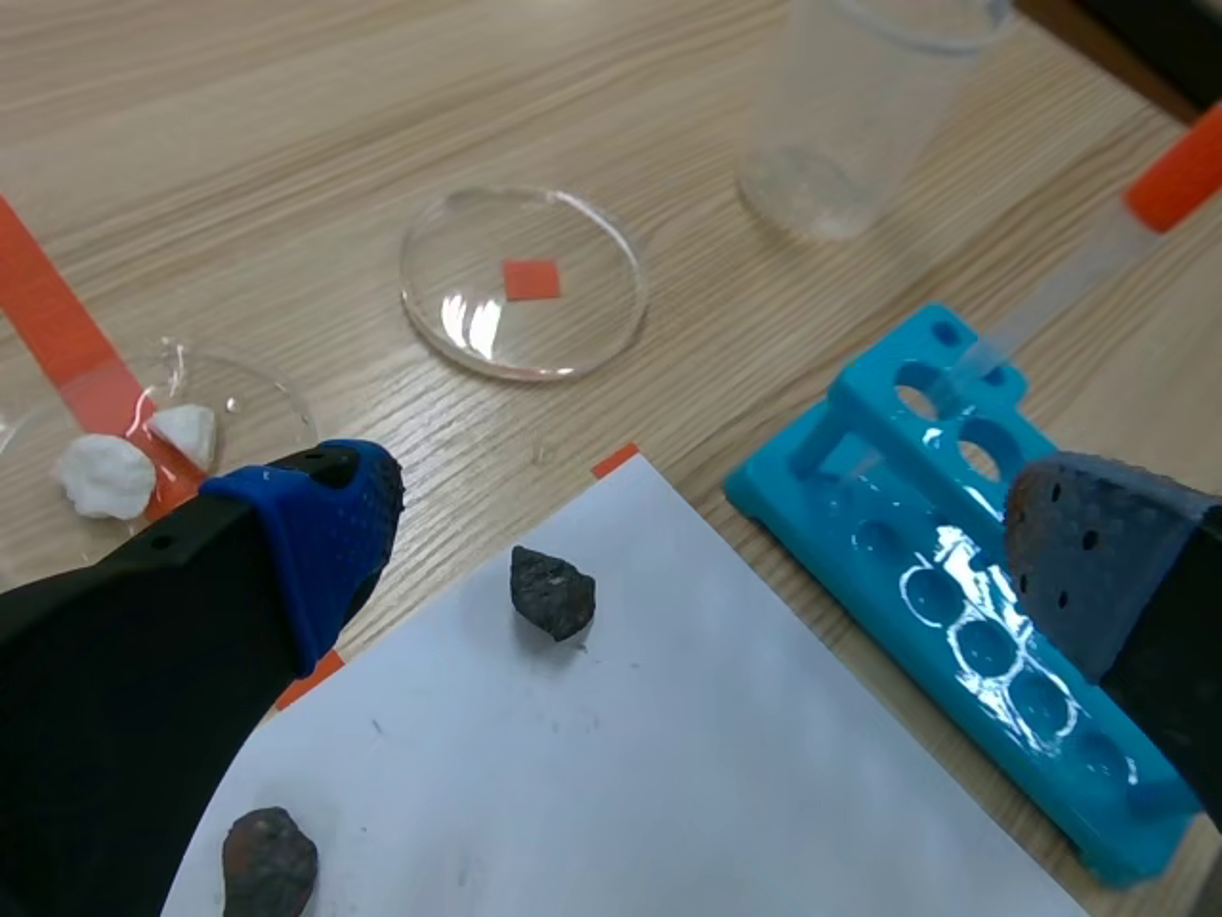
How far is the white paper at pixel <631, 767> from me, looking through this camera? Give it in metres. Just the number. 0.207
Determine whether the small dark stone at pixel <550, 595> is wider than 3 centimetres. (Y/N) N
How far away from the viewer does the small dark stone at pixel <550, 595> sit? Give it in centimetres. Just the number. 20.9
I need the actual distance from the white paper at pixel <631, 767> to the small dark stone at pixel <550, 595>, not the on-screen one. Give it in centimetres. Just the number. 5.2
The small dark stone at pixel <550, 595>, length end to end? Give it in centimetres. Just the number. 2.7
